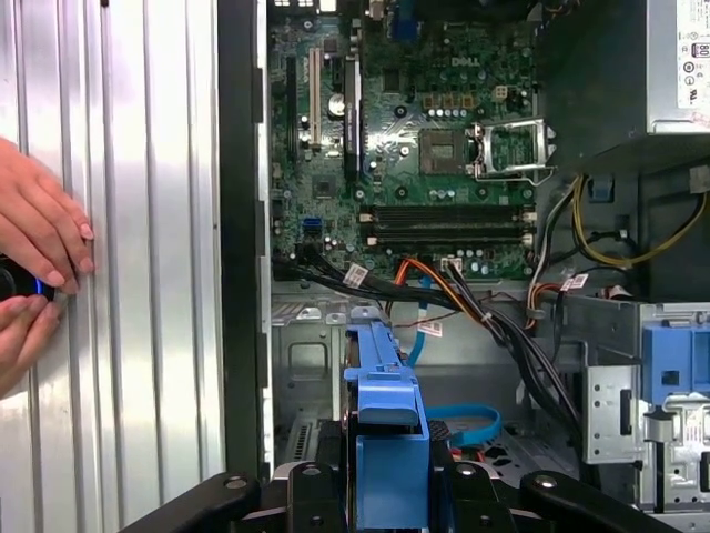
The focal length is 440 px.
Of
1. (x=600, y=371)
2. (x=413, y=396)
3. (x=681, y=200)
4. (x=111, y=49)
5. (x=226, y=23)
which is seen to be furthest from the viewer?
(x=111, y=49)

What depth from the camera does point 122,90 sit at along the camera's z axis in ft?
1.37

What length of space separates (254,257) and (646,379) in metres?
0.24

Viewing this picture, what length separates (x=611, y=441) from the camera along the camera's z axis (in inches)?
10.55

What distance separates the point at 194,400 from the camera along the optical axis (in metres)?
0.42

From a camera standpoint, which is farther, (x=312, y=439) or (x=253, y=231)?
(x=312, y=439)

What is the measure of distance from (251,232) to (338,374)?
21.2cm

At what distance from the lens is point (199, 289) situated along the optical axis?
42.1 cm

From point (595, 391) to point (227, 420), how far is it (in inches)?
8.65

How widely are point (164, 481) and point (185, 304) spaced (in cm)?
17.3

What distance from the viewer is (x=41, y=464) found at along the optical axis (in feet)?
1.37

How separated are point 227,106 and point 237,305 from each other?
0.11 metres

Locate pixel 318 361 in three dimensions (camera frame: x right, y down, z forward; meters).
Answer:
(-0.032, 0.086, 0.420)

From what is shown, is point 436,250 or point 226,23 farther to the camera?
point 436,250

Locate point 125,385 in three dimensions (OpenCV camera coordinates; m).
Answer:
(-0.217, 0.110, 0.420)

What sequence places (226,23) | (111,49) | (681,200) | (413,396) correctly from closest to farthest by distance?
(413,396) → (226,23) → (681,200) → (111,49)

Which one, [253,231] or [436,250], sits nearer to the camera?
[253,231]

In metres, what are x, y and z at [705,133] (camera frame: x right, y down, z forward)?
(0.220, -0.086, 0.272)

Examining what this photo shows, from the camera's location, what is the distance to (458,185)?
407 millimetres

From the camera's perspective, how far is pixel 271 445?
0.845ft

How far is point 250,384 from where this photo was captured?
24.8cm

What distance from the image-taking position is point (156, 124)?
41.8 centimetres

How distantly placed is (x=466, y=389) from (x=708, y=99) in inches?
11.58
